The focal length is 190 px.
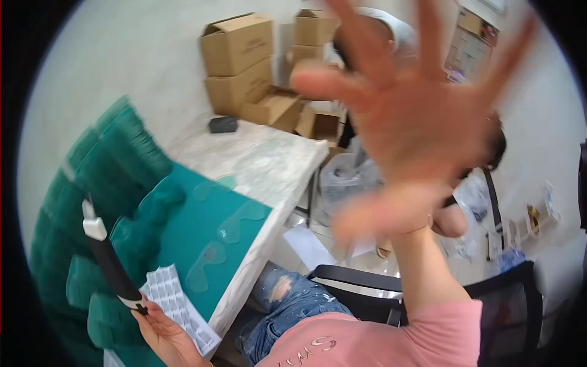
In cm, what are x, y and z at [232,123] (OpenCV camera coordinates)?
(-31.0, -26.2, 72.5)

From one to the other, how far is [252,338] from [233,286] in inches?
8.94

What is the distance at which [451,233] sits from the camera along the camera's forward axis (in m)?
0.868

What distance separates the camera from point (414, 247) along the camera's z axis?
0.732 ft

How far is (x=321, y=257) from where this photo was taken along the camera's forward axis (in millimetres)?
1193

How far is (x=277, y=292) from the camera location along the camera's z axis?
483 mm

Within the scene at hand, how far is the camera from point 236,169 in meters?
0.613

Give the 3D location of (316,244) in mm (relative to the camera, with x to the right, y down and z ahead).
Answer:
(79, 415, 1287)

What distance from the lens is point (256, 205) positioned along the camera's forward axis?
56.1cm

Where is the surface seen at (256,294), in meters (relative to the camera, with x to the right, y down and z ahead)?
(-0.152, 0.335, 0.498)

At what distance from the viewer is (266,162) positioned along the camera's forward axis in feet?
2.073

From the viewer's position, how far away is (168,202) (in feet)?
1.617

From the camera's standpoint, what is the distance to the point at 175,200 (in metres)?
0.507
